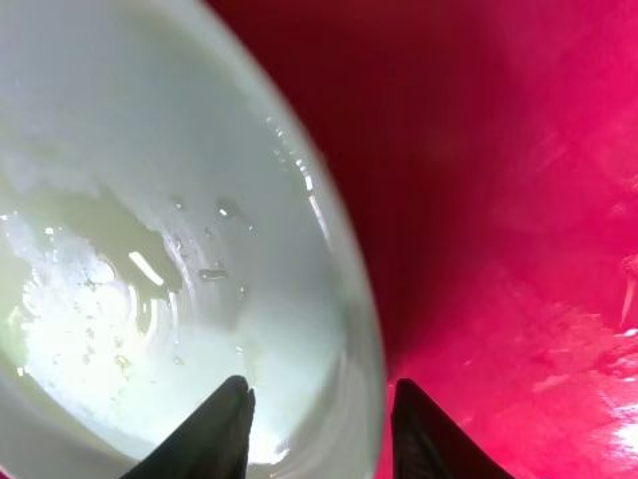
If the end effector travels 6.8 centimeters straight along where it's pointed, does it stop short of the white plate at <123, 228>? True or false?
false
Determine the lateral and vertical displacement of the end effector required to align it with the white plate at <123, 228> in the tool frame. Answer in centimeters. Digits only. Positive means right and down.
-5.1, -2.6
